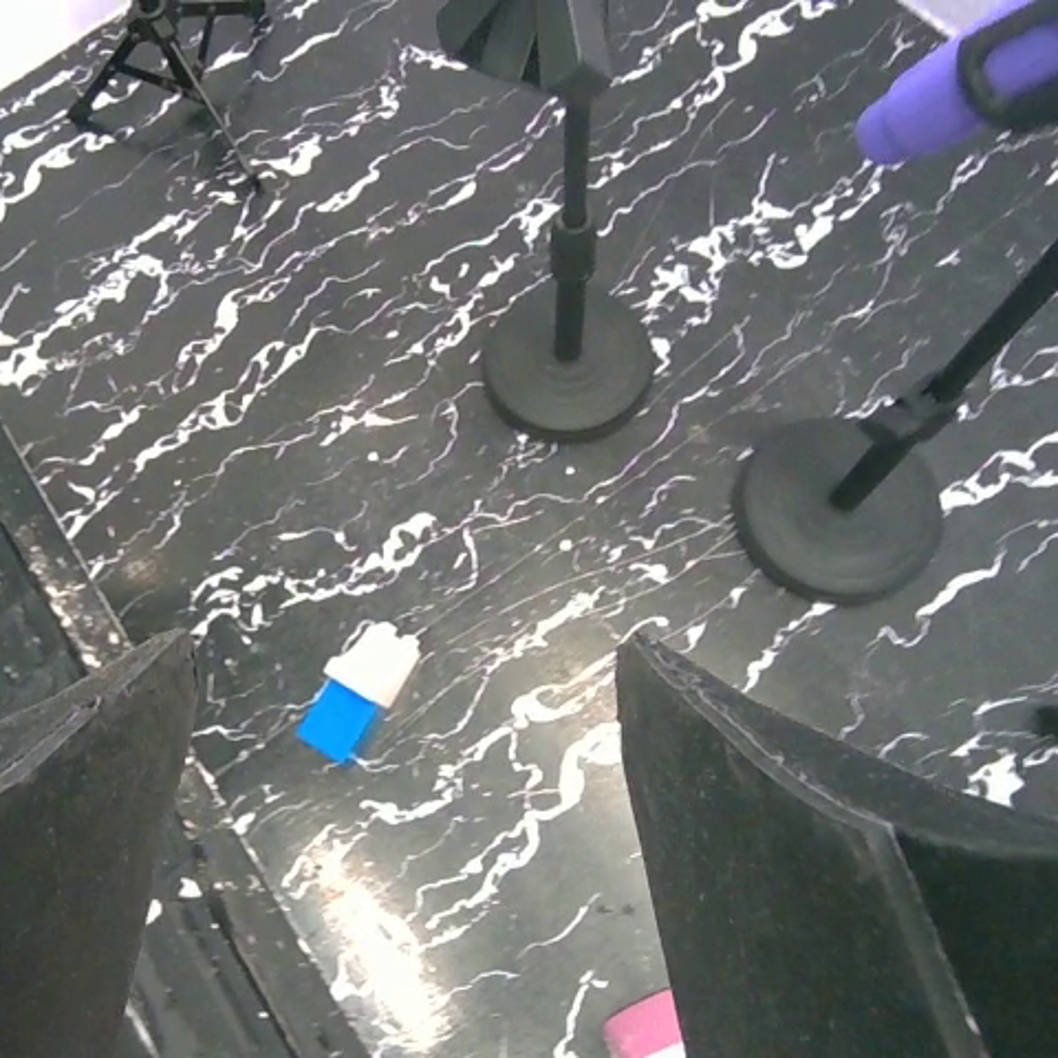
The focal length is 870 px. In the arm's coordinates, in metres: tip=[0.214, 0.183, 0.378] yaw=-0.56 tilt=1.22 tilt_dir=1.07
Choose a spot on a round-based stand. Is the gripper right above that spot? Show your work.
Round-based stand: at (834, 556)
Where the gripper would land: (497, 796)
Error right in the image ~ 0.194 m
Error up in the image ~ 0.127 m
Image right, in the arm's axes = (cos(yaw), sin(yaw)) = (cos(-0.56), sin(-0.56)) = (0.847, -0.531)
Image up, in the arm's axes = (-sin(yaw), cos(yaw)) = (0.531, 0.847)
Move = error right * image right + error up * image up = 0.194 * (0.847, -0.531) + 0.127 * (0.531, 0.847) = (0.232, 0.005) m
New position = tip + move = (0.214, 0.183) + (0.232, 0.005) = (0.446, 0.188) m
Length of the move = sqrt(0.232**2 + 0.005**2) = 0.232 m
Lined up (within 0.02 m)? 0.232 >= 0.02, so no
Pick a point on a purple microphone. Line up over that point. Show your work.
Purple microphone: at (1043, 56)
Where the gripper would land: (497, 796)
Error right in the image ~ 0.176 m
Error up in the image ~ 0.184 m
Image right, in the arm's axes = (cos(yaw), sin(yaw)) = (cos(-0.56), sin(-0.56)) = (0.847, -0.531)
Image up, in the arm's axes = (-sin(yaw), cos(yaw)) = (0.531, 0.847)
Move = error right * image right + error up * image up = 0.176 * (0.847, -0.531) + 0.184 * (0.531, 0.847) = (0.247, 0.062) m
New position = tip + move = (0.214, 0.183) + (0.247, 0.062) = (0.461, 0.245) m
Length of the move = sqrt(0.247**2 + 0.062**2) = 0.255 m
Already lined up (within 0.02 m)? 0.255 >= 0.02, so no
